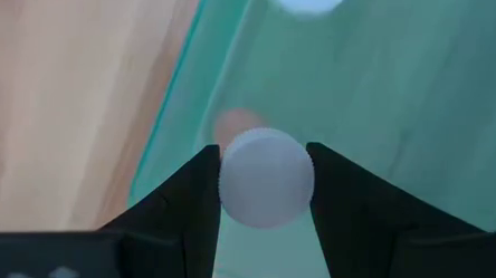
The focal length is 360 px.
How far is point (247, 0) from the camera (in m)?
0.17
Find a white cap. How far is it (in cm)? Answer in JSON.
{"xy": [266, 181], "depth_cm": 9.1}
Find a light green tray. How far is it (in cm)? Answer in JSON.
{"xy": [428, 80], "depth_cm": 16.6}
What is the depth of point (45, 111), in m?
0.19
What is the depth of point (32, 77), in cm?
19.1
